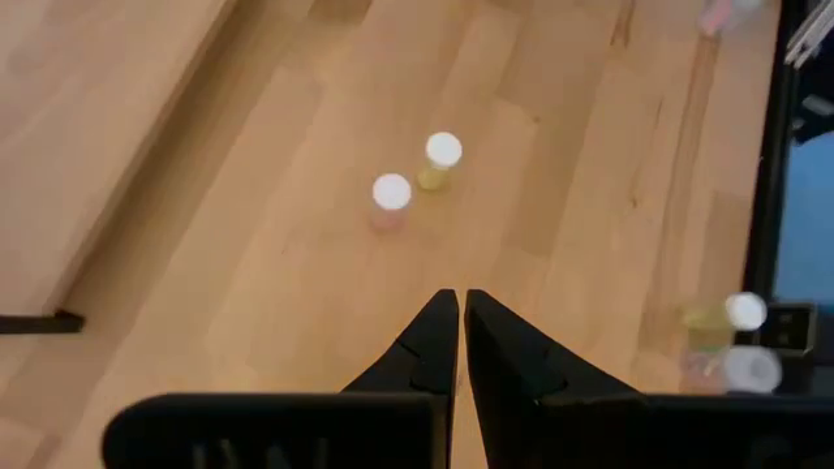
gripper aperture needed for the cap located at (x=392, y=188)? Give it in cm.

about 2.5 cm

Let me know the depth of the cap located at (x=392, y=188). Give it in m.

about 0.295 m

